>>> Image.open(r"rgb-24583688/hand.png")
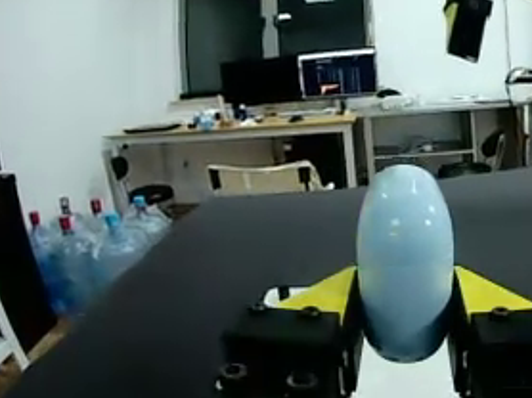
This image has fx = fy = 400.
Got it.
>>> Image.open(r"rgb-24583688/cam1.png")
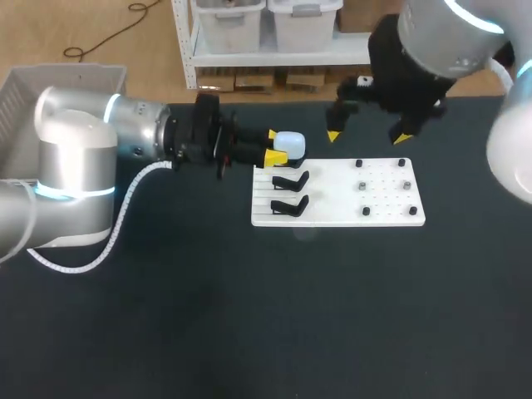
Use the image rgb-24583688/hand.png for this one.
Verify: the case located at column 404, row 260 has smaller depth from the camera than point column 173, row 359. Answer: yep
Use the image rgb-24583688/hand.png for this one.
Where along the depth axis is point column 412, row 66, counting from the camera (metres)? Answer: ~2.61 meters
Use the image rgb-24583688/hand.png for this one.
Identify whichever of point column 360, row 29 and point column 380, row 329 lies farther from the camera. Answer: point column 360, row 29
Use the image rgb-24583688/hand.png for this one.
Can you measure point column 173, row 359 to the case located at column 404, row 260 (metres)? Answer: ~0.27 meters
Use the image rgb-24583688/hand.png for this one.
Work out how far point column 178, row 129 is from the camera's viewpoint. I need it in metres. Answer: ~2.59 meters
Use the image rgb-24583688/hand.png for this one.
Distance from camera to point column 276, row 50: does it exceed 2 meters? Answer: yep
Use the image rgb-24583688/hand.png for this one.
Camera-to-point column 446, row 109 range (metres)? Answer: ~2.17 meters
